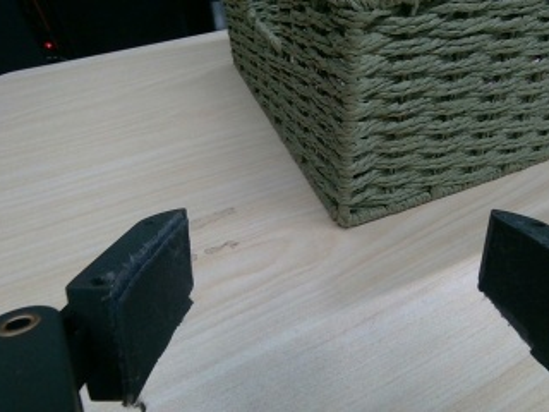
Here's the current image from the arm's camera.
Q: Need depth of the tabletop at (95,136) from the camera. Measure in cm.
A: 31.5
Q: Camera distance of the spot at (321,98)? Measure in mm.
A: 193
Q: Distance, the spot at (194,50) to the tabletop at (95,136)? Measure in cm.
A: 16.7
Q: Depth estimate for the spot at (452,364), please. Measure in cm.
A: 15.8
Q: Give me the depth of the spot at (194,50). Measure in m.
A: 0.421
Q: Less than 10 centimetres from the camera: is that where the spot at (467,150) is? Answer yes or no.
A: No
